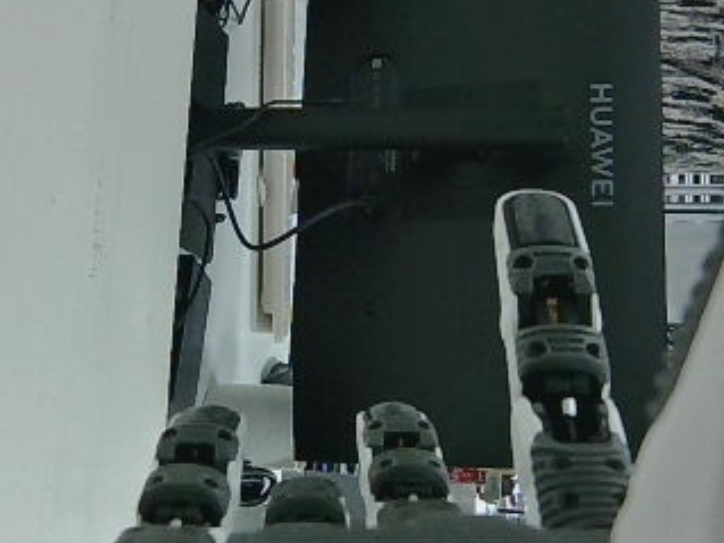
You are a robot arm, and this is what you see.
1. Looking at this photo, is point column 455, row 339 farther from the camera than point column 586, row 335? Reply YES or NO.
YES
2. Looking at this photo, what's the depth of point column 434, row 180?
35.0 inches
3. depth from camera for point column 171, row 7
26.3 inches
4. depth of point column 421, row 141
33.3 inches
